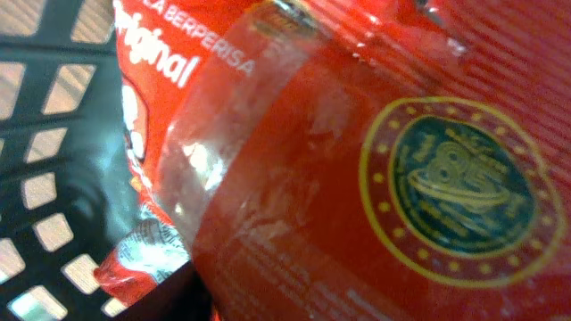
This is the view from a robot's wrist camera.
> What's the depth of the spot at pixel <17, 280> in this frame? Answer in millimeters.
That's 133 millimeters.
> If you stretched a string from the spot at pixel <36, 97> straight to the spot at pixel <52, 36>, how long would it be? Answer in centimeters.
I get 2.8 centimeters.
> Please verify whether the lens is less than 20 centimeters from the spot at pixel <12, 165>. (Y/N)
Y
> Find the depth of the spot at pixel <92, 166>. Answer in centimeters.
I'd estimate 15.0 centimeters.
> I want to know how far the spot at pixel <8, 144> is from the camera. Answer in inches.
Around 4.3 inches.
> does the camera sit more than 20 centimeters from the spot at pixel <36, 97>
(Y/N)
N
